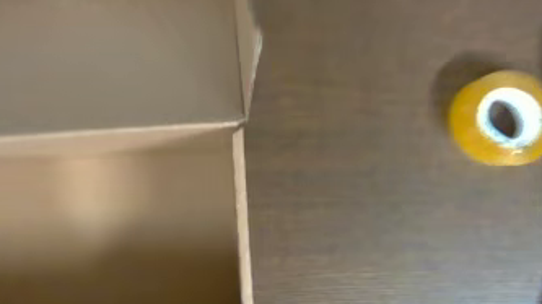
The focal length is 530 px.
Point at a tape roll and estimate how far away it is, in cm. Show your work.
Position in the image: (511, 91)
Edge pixels: (501, 72), (501, 165)
Size in the image = 165 - 72 = 93 px
Actual size ~ 5.3 cm
Depth = focal length * actual size / size in the image = 530 * 5.3 / 93 = 30.2 cm
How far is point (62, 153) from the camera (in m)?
0.309
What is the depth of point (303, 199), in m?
0.322
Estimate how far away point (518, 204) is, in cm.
32.4
